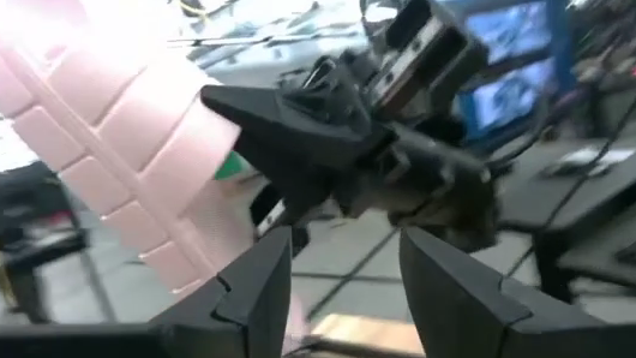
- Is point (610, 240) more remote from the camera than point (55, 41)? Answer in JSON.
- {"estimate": true}
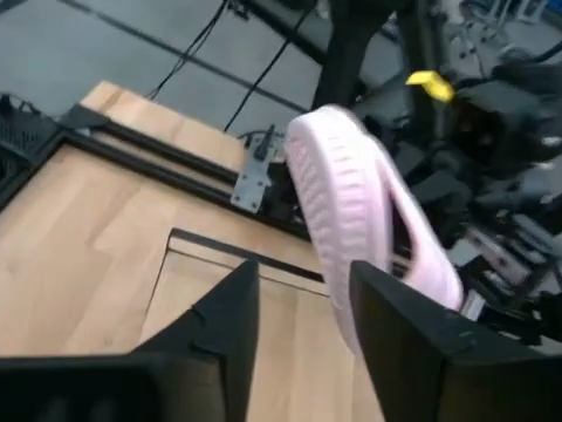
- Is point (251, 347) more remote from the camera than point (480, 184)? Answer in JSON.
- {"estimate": false}
